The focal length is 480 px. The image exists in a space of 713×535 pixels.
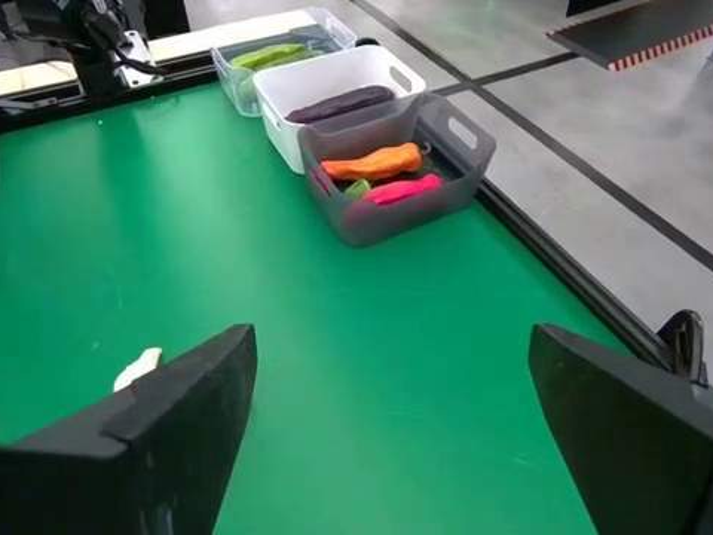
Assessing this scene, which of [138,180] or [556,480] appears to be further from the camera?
[138,180]

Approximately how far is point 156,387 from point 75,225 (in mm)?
590

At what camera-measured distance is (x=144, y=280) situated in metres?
0.513

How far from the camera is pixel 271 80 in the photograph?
635 mm

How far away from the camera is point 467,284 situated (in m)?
0.509

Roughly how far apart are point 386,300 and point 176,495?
1.408 feet

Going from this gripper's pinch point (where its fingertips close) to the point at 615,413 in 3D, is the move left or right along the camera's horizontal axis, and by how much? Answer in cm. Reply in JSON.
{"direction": "right", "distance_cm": 3.5}

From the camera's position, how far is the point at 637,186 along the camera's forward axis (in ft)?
6.875

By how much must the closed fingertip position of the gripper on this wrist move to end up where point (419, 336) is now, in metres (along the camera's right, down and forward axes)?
(0.051, 0.048, 0.357)

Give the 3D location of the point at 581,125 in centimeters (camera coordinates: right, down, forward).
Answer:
(112.0, -70.6, 239.7)

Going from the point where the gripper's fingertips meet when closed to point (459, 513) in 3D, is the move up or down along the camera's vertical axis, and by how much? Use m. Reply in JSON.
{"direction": "down", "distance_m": 0.167}

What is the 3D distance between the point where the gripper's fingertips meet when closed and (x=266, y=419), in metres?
0.331

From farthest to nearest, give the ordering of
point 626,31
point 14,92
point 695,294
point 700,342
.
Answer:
point 626,31, point 695,294, point 14,92, point 700,342

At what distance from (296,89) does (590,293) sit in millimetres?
448

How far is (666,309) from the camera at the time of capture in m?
1.667

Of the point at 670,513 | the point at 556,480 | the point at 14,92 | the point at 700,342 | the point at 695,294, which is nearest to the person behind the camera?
the point at 670,513

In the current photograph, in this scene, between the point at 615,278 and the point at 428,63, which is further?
the point at 428,63

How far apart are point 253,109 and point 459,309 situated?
0.441 m

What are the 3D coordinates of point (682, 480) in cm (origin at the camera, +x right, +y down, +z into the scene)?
(4.7, 3.0, 6.8)

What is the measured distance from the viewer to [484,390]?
43.0 cm

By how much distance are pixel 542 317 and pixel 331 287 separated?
8.47 inches

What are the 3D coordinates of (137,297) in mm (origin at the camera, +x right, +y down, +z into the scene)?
(-228, 32, 498)

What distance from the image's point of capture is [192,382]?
0.245 feet

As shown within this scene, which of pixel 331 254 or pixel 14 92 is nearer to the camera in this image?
pixel 331 254

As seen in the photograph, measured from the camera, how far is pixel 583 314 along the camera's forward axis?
485 mm

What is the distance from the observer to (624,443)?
0.263 ft

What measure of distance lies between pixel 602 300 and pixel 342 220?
0.909 ft
